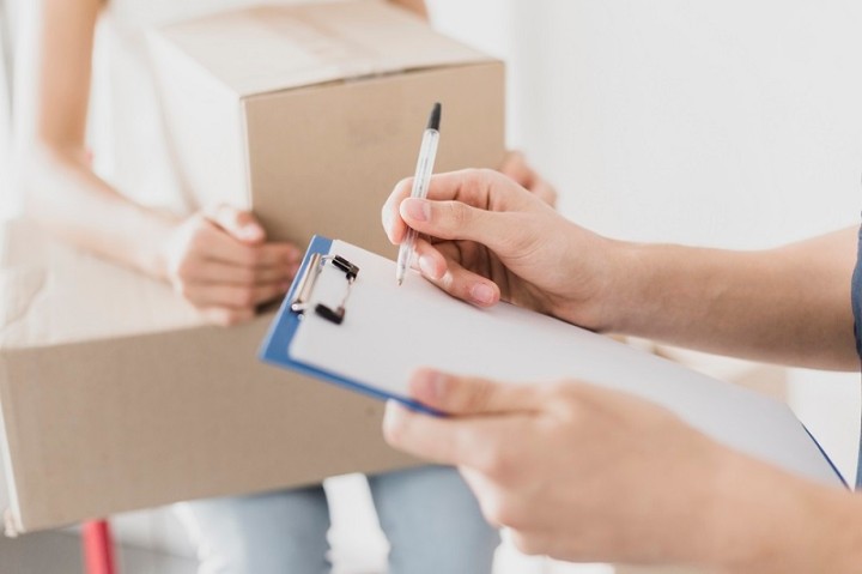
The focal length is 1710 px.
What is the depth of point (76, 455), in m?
1.288
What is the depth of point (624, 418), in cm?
84.7
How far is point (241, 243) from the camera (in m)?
1.280
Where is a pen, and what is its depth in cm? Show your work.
Location: (419, 185)
Endpoints: (398, 283), (438, 103)
Size in the image = sqrt((438 - 398)^2 + (283 - 103)^2) = 184 px
Actual size: about 11.5 cm
Depth = focal length * actual size / size in the image = 1710 * 11.5 / 184 = 106.9 cm
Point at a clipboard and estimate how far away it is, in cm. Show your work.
Location: (499, 346)
Endpoints: (284, 303), (844, 481)
Size in the image = sqrt((844 - 284)^2 + (481 - 303)^2) = 588 px
Actual size: about 32.9 cm
Depth = focal length * actual size / size in the image = 1710 * 32.9 / 588 = 95.7 cm
